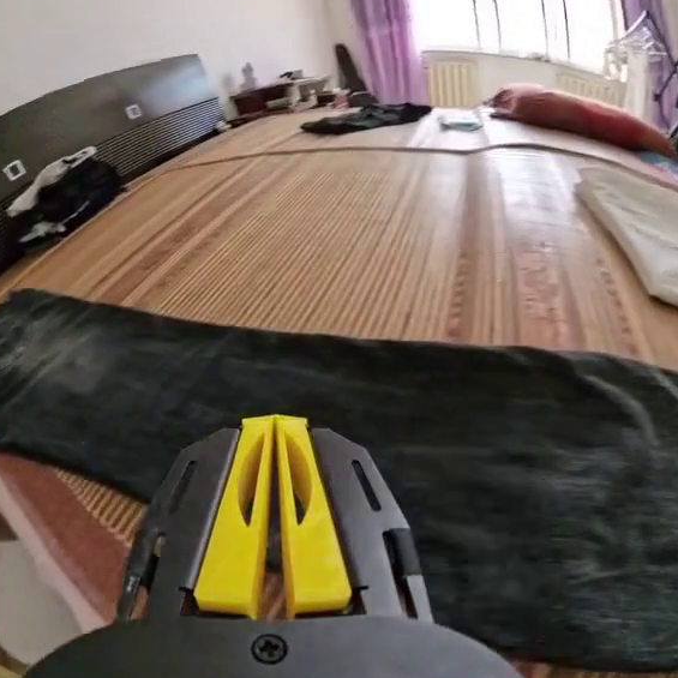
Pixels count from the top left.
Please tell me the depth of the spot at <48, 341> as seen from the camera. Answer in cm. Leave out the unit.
55.9
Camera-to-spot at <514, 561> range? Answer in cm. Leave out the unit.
23.5
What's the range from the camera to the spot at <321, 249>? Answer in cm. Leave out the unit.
69.1
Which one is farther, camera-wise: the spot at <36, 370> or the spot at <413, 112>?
spot at <413, 112>
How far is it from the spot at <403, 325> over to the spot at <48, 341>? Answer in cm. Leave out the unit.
72.2
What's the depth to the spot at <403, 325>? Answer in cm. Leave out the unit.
49.3
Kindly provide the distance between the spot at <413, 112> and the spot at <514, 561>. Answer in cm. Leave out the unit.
205.5
